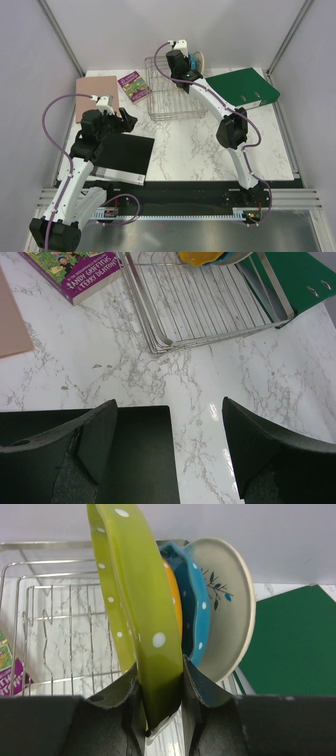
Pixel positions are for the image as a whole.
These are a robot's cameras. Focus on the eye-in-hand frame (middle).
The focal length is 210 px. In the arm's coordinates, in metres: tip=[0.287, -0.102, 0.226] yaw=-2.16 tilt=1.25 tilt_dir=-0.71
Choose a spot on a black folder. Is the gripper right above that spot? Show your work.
Black folder: pixel (136, 462)
Where the gripper would land: (125, 431)
Offset right in the image ≈ 0.022 m
Offset up in the image ≈ -0.048 m
Image right, in the arm's axes = (cos(yaw), sin(yaw)) = (cos(-2.16), sin(-2.16)) = (-0.556, -0.831)
Image up, in the arm's axes = (-sin(yaw), cos(yaw)) = (0.831, -0.556)
Move = offset right × image right + offset up × image up = 0.022 × (-0.556, -0.831) + (-0.048) × (0.831, -0.556) = (-0.052, 0.008) m
Target = tip + move = (0.287, -0.102) + (-0.052, 0.008) = (0.235, -0.094) m
Distance to move = √((-0.052)² + 0.008²) = 0.053 m
Lined up (within 0.02 m)? 0.053 ≥ 0.02, so no
